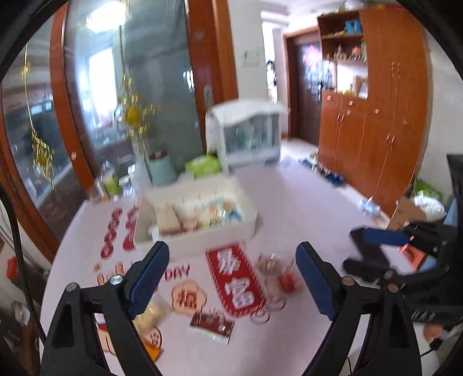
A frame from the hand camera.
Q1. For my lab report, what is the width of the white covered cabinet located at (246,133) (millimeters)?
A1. 309 mm

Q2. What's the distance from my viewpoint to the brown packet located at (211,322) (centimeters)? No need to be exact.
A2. 28 cm

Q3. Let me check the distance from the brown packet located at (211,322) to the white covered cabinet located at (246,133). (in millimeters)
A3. 607 mm

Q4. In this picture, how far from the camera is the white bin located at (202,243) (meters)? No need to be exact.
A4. 0.41 m

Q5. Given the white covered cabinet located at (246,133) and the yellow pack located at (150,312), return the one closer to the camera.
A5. The yellow pack

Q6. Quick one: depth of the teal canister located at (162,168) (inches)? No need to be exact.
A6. 27 in

